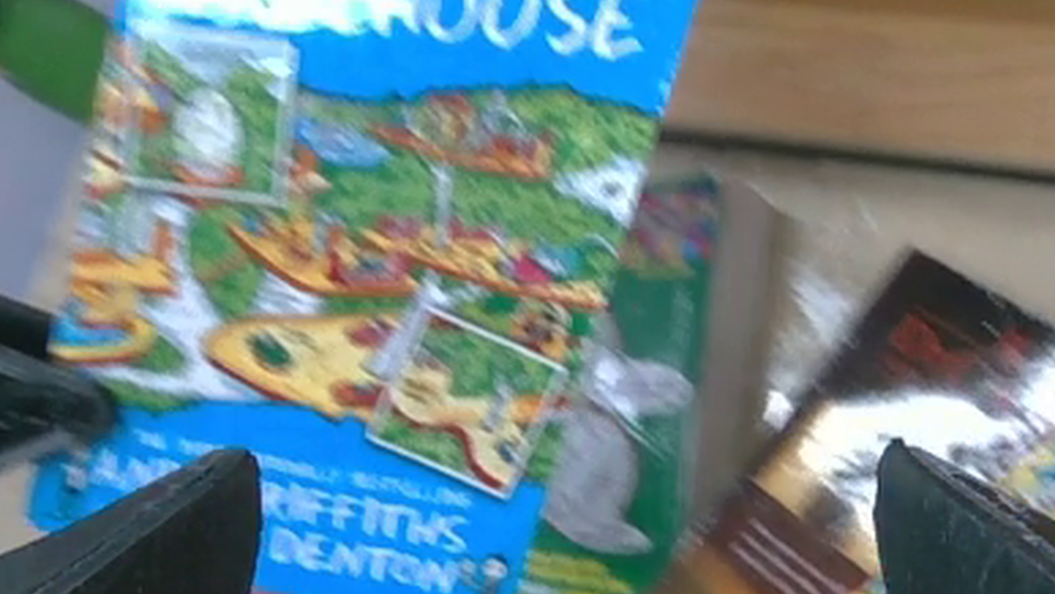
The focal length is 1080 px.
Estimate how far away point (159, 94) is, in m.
0.25
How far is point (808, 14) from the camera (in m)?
0.41
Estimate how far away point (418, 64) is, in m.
0.25
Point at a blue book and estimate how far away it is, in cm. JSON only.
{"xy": [402, 25], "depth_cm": 24.9}
